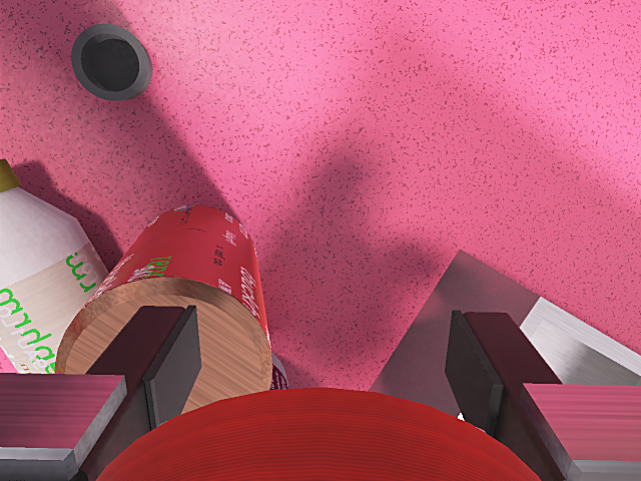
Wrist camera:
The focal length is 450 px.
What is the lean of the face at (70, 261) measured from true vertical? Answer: 31°
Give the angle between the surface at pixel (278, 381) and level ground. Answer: 89°
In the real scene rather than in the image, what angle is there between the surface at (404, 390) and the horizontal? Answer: 90°
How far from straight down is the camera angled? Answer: 19°
